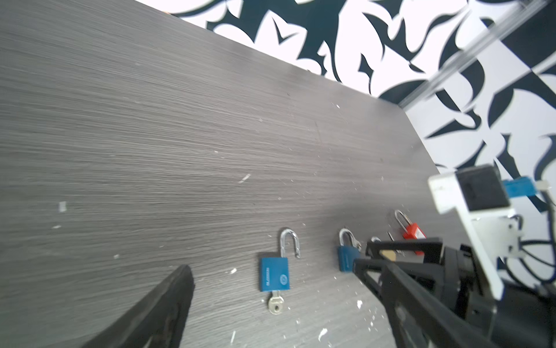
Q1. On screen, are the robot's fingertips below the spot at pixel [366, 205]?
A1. yes

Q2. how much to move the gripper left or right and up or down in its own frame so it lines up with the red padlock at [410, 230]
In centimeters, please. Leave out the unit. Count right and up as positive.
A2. [26.2, -20.2]

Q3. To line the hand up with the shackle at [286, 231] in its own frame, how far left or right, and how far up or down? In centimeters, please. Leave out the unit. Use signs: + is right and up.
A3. [0.6, -11.9]

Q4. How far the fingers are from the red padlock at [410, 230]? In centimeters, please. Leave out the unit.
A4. 40.8

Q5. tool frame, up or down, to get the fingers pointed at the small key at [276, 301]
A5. down

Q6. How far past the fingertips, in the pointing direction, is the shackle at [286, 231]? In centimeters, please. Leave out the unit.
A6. 15.3

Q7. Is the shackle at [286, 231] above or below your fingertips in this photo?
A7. above

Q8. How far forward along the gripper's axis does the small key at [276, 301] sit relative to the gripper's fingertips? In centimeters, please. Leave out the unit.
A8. 8.0

